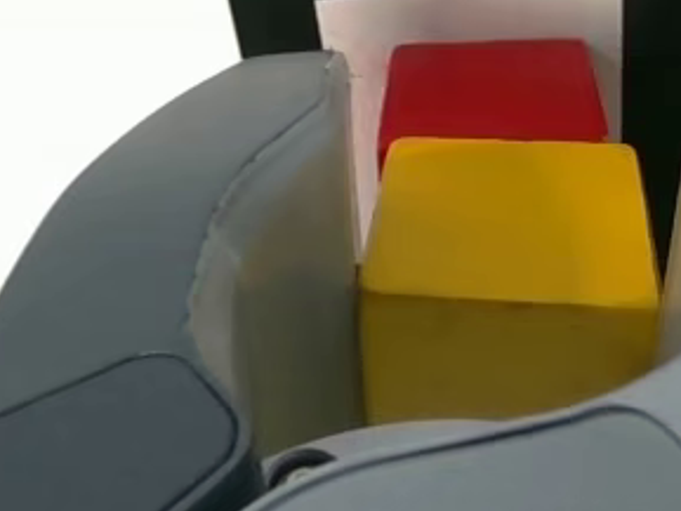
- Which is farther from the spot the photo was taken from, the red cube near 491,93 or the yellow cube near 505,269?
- The red cube.
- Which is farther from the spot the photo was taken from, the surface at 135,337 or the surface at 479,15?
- The surface at 479,15.
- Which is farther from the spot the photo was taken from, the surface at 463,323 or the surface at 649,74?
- The surface at 649,74.
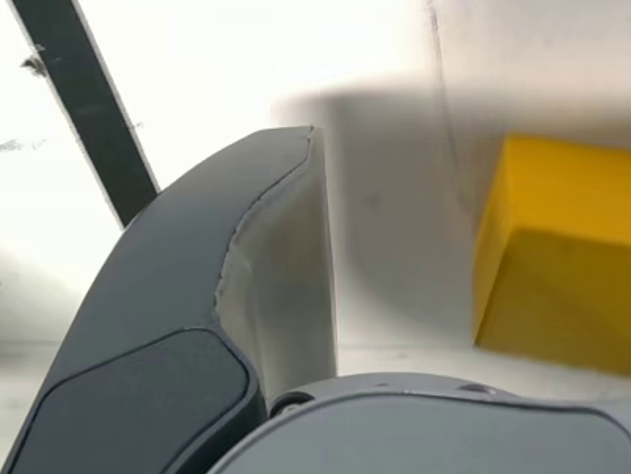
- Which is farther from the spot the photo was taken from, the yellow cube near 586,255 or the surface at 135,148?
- The surface at 135,148.
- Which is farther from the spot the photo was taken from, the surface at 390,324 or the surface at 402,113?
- The surface at 390,324.
